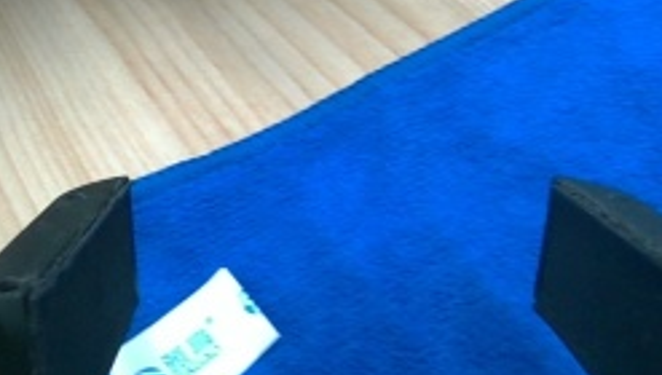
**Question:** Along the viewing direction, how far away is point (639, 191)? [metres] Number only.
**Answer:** 0.143

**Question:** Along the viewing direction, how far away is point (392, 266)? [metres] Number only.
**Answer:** 0.138

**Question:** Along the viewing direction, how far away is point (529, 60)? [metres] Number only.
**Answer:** 0.165

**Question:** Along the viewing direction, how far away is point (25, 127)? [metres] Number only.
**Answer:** 0.167

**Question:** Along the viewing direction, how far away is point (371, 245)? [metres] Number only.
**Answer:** 0.141

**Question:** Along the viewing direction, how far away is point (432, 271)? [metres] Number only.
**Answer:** 0.136

